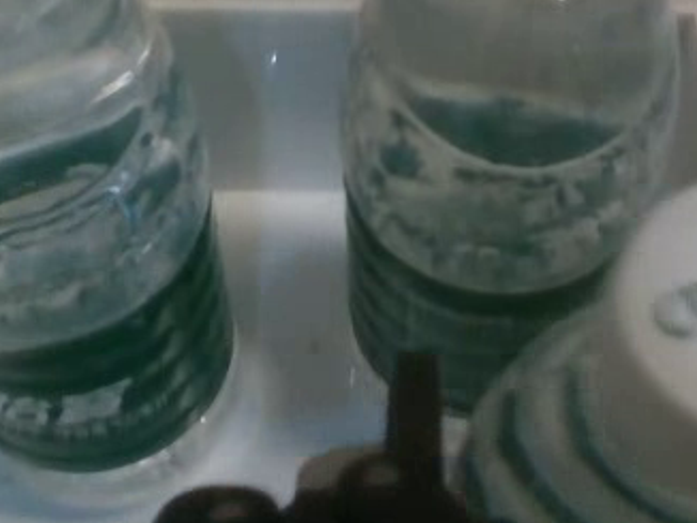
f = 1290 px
Quick sanity check: pixel x=24, y=154 more than 9 cm out from the camera?
1: No 2: Yes
=> 2
Tell me which of pixel x=559, y=250 and pixel x=212, y=26 is more distant from the lens.
1: pixel x=212, y=26 2: pixel x=559, y=250
=> 1
How far does pixel x=131, y=372 sit from pixel x=5, y=451?
1: 4.8 cm 2: 10.2 cm 3: 7.0 cm
=> 1
Pixel x=465, y=289 and pixel x=212, y=26: distance?
1: 3.5 cm 2: 10.0 cm 3: 5.9 cm
=> 2
How much is the distance from pixel x=24, y=154 to pixel x=411, y=88?
1: 17.2 cm 2: 10.2 cm 3: 6.0 cm
=> 3
If I'm looking through this camera, how far away is pixel x=131, y=372?
1: 24.6 cm 2: 36.5 cm
=> 1
From the camera's point of view, is pixel x=5, y=451 or pixel x=465, y=289 farther away?
1: pixel x=5, y=451 2: pixel x=465, y=289
=> 1
How far into the scene is pixel x=411, y=88, counting from the camera?
1: 20.4 cm 2: 10.8 cm 3: 5.7 cm 4: 38.5 cm
=> 1
